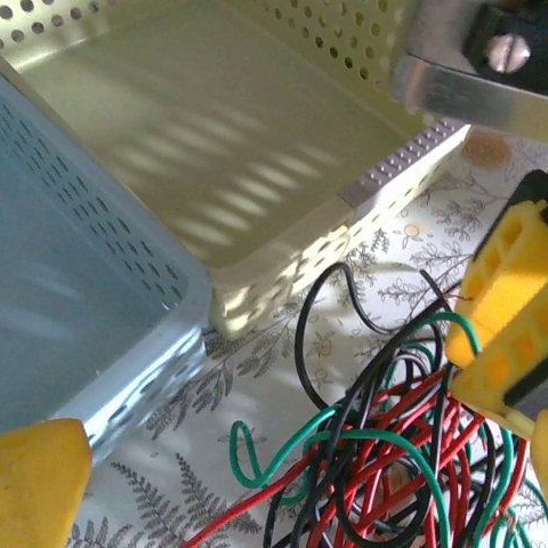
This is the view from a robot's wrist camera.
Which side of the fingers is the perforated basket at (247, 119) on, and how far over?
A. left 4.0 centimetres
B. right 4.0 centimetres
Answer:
A. left 4.0 centimetres
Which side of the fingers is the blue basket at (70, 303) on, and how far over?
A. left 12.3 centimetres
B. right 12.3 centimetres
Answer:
A. left 12.3 centimetres
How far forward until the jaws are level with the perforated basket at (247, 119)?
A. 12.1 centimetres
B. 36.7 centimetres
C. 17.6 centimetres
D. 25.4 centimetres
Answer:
D. 25.4 centimetres
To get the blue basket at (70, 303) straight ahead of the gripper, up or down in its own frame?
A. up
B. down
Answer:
B. down
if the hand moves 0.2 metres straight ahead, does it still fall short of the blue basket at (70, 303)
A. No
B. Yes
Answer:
A. No
